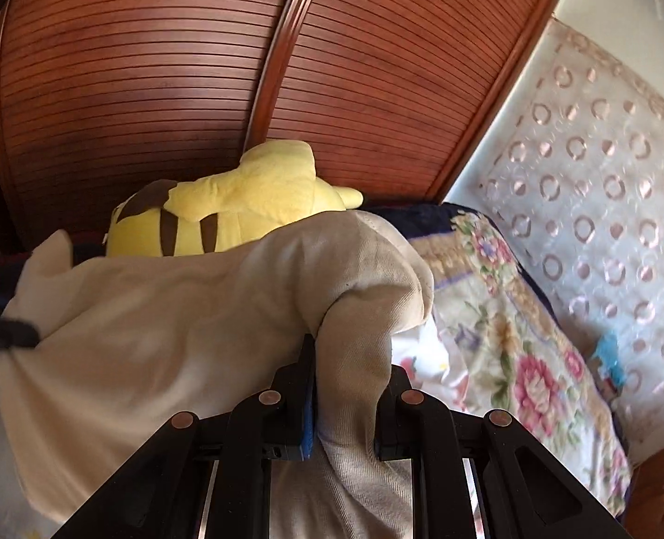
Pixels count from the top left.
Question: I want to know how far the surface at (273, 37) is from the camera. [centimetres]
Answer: 38.8 cm

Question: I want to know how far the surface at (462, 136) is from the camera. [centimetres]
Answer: 78.1 cm

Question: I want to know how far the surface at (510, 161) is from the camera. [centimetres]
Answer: 141.3 cm

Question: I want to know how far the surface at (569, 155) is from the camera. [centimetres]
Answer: 108.2 cm

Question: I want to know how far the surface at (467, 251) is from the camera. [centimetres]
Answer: 82.6 cm

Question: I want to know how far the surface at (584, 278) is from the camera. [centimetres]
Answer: 112.2 cm

